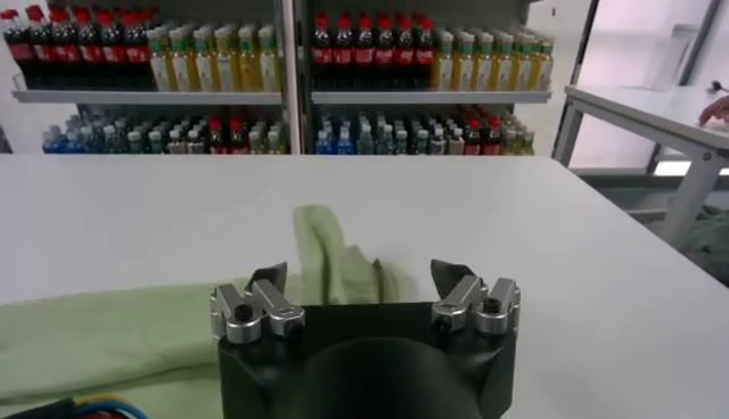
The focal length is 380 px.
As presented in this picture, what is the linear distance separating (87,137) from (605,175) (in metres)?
2.634

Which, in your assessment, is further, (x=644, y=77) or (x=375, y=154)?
(x=644, y=77)

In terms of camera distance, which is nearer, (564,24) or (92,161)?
(92,161)

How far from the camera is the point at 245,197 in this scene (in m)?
0.474

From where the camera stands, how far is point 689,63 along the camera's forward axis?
1994 millimetres

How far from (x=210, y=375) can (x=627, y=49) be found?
2470 mm

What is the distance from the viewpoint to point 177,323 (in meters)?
0.281

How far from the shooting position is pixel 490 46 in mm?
1321

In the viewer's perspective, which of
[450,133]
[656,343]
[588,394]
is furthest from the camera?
[450,133]

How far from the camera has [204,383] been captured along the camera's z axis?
25.3 centimetres

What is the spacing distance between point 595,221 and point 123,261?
512mm

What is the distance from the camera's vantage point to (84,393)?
24.2 centimetres

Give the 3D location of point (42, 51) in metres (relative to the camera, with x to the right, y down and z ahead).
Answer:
(-1.067, -0.531, 1.227)

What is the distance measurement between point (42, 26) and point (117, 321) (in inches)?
56.22

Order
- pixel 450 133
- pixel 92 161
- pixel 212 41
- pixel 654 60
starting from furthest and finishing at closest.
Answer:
pixel 654 60 → pixel 450 133 → pixel 212 41 → pixel 92 161

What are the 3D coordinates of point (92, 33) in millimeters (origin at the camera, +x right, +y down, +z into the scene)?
(-900, -588, 1221)

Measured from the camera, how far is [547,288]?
1.114 ft

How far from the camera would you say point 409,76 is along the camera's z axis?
54.02 inches

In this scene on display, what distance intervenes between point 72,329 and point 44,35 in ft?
4.624

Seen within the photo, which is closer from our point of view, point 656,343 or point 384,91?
point 656,343

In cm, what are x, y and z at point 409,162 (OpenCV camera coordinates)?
(6.3, -8.1, 59.1)

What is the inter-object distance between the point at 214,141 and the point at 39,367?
4.125 feet

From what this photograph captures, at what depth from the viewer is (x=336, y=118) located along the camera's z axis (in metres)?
1.576
